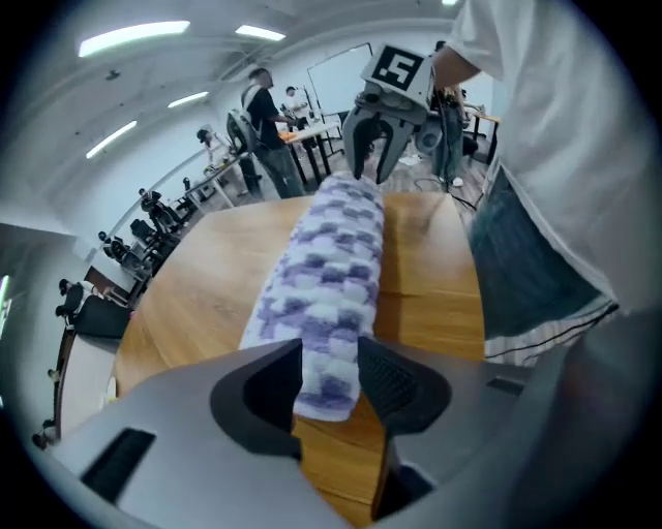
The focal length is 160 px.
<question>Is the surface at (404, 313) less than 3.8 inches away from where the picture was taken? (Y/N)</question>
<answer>N</answer>
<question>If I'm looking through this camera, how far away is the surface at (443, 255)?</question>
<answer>I'd say 8.4 inches.</answer>
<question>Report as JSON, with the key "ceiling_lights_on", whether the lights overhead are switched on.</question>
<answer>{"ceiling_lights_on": true}</answer>
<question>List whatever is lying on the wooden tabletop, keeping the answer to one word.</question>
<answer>Towel</answer>
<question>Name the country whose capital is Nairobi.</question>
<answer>Kenya</answer>
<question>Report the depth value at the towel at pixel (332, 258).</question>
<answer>I'd estimate 6.8 inches.</answer>
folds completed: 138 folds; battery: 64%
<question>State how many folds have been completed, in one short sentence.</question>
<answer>138 folds have been completed.</answer>
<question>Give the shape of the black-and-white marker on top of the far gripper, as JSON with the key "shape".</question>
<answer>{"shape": "square"}</answer>
